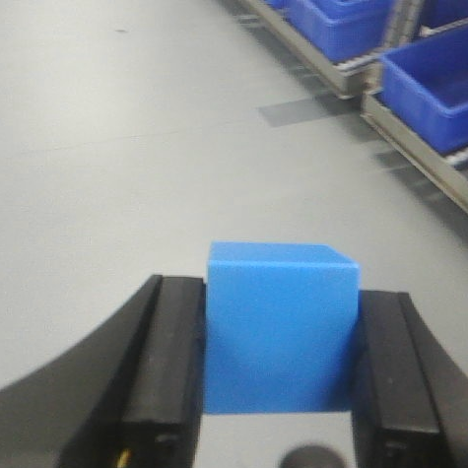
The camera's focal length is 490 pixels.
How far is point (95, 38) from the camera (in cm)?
225.7
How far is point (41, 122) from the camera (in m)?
1.629
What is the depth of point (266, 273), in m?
0.109
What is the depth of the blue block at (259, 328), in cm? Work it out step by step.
Actual size ≈ 3.3 cm
Endpoints: (207, 327), (353, 331)
Size in the image = sqrt((353 - 207)^2 + (331 - 327)^2) = 146 px
Distance = focal length * actual size / size in the image = 490 * 3.3 / 146 = 11.1 cm
